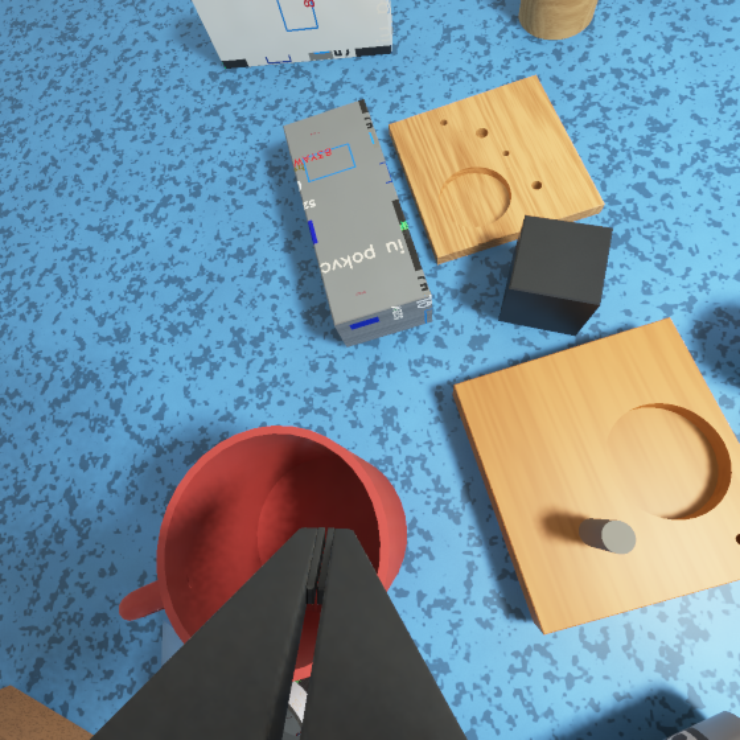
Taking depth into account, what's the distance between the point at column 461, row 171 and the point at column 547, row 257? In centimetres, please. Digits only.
9.7
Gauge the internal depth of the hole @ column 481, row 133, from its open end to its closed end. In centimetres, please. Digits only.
0.6
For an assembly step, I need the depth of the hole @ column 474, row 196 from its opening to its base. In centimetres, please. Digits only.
0.6
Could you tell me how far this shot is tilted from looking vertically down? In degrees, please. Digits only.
18
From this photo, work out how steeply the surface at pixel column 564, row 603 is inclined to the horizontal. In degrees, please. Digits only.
0
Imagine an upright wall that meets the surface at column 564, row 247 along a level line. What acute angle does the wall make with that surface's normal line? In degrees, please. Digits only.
0
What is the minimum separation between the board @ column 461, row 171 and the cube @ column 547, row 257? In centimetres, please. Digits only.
1.0
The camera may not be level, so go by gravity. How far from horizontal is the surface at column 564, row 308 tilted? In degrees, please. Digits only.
90
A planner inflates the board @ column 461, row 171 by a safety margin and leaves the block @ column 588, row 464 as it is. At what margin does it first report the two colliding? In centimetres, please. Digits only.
7.9
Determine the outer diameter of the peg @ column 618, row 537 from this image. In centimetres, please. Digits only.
1.2
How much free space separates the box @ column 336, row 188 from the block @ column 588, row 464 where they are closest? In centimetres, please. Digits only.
4.5
